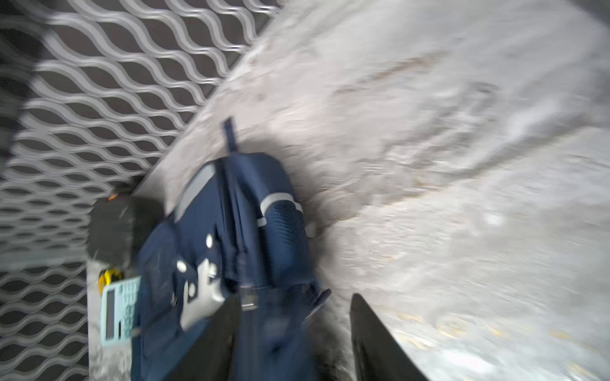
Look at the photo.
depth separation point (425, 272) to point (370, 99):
2.0 inches
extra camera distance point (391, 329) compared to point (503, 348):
1.7 inches
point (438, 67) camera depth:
8.5 inches
